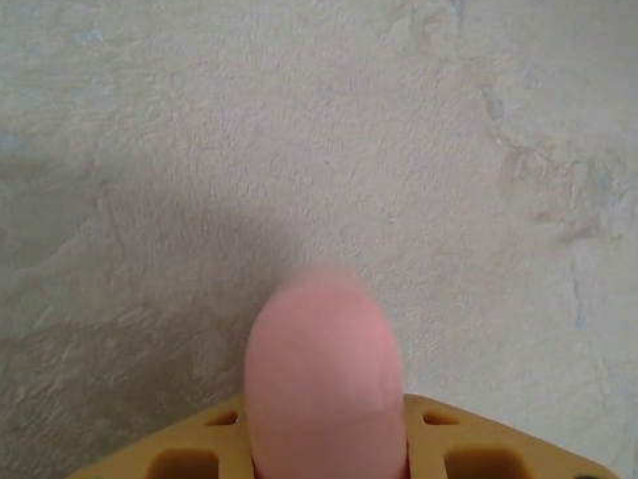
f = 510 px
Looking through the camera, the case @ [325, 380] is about 2.4 in away.
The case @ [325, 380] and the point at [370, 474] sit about 0.5 in from each other.
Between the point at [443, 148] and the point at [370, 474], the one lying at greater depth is the point at [443, 148].
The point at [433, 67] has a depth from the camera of 6.2 in.
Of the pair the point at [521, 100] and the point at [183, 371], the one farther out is the point at [521, 100].
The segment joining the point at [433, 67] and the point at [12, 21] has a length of 4.5 in.
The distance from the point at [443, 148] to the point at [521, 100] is 1.9 in.
